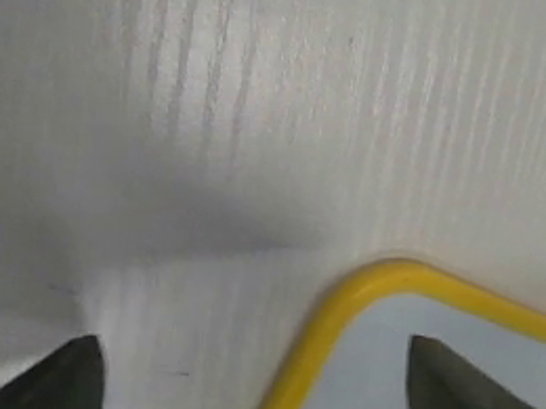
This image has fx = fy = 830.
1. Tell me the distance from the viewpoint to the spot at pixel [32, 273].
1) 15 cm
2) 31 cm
1) 15 cm
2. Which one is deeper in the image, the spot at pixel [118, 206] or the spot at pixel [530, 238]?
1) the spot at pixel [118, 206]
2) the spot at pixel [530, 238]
2) the spot at pixel [530, 238]
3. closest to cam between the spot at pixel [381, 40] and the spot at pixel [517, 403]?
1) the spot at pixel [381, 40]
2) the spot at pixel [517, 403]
2) the spot at pixel [517, 403]
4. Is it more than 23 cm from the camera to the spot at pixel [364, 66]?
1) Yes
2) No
2) No
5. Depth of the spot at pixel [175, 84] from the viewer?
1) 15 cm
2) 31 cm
1) 15 cm
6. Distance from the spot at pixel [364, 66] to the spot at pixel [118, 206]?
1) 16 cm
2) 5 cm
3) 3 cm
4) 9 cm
2) 5 cm
